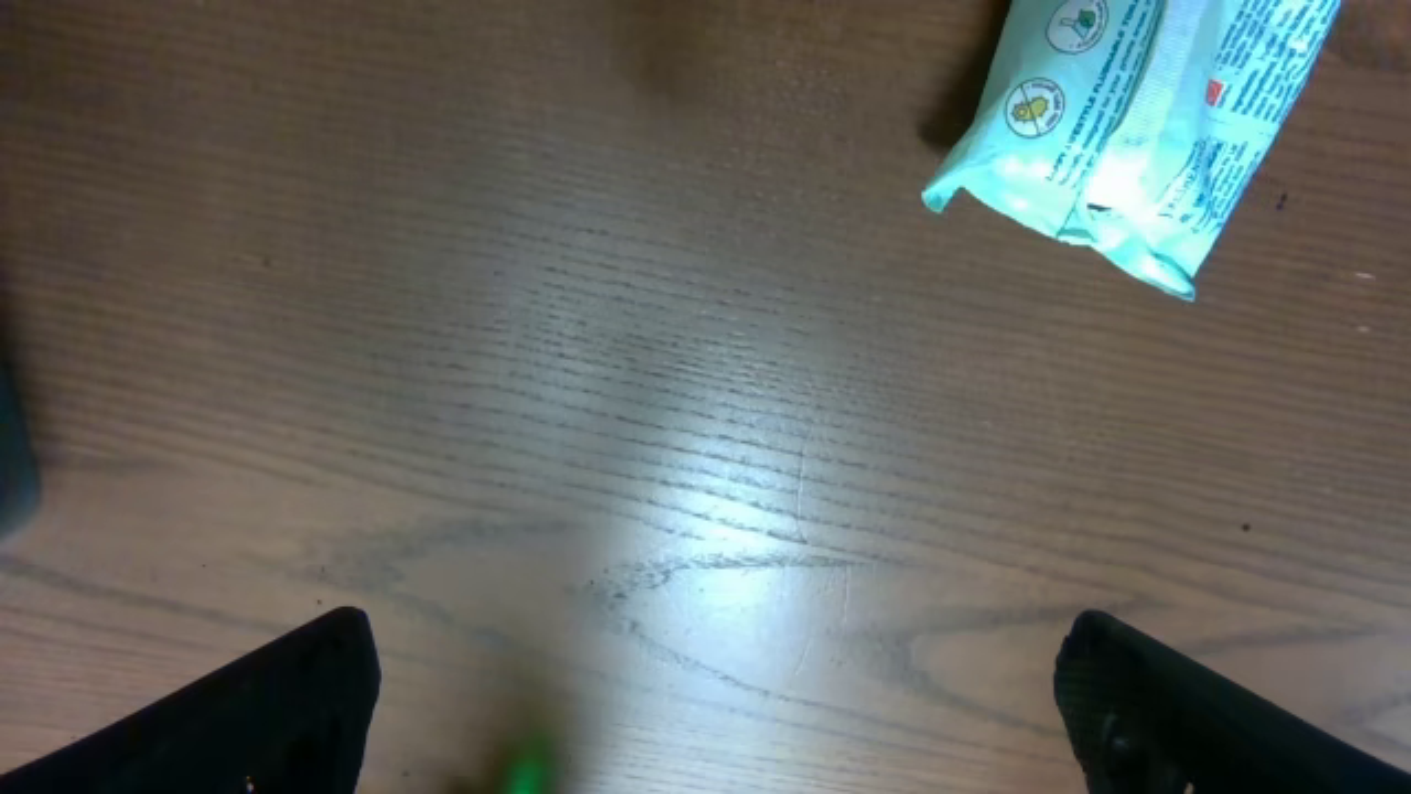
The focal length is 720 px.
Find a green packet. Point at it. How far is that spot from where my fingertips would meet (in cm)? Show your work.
Where the fingertips would meet: at (702, 651), depth ≈ 9.5 cm
Green packet: at (1143, 89), depth ≈ 16.2 cm
Forward = object depth - fingertip depth = 16.2 - 9.5 = 6.7 cm
Right of the fingertips ≈ 10.0 cm
Down from the fingertips ≈ -10.4 cm
Straight-line distance = √(forward² + right² + down²) = √(6.7² + 10.0² + (-10.4)²) = 15.9 cm
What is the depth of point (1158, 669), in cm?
7.5
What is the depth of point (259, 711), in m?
0.077
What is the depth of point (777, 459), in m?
0.246
